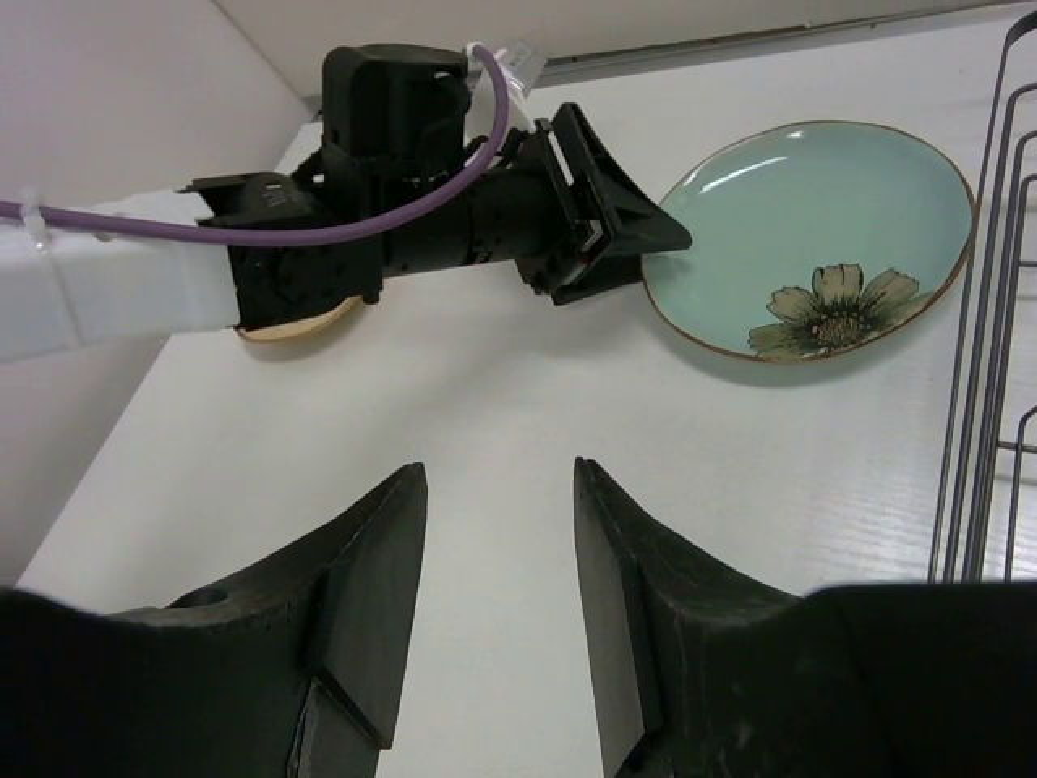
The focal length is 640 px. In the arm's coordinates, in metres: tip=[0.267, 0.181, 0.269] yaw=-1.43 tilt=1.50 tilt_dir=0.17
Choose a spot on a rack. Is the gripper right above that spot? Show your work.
Rack: pixel (992, 412)
Spot straight below the gripper: (719, 678)
Error right in the picture ≈ 0.165 m
Error up in the picture ≈ 0.112 m
Picture right, in the arm's axes = (cos(yaw), sin(yaw)) = (cos(-1.43), sin(-1.43)) = (0.140, -0.990)
Picture up, in the arm's axes = (-sin(yaw), cos(yaw)) = (0.990, 0.140)
Move = error right × picture right + error up × picture up = 0.165 × (0.140, -0.990) + 0.112 × (0.990, 0.140) = (0.134, -0.148) m
Target = tip + move = (0.267, 0.181) + (0.134, -0.148) = (0.401, 0.033) m
Distance to move = √(0.134² + (-0.148)²) = 0.200 m
Lined up (within 0.02 m)? 0.200 ≥ 0.02, so no
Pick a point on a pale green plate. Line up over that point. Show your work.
Pale green plate: pixel (830, 227)
Spot straight below the gripper: (719, 678)
Error right in the picture ≈ 0.129 m
Error up in the picture ≈ 0.266 m
Picture right, in the arm's axes = (cos(yaw), sin(yaw)) = (cos(-1.43), sin(-1.43)) = (0.140, -0.990)
Picture up, in the arm's axes = (-sin(yaw), cos(yaw)) = (0.990, 0.140)
Move = error right × picture right + error up × picture up = 0.129 × (0.140, -0.990) + 0.266 × (0.990, 0.140) = (0.281, -0.090) m
Target = tip + move = (0.267, 0.181) + (0.281, -0.090) = (0.548, 0.091) m
Distance to move = √(0.281² + (-0.090)²) = 0.295 m
Lined up already (within 0.02 m)? 0.295 ≥ 0.02, so no
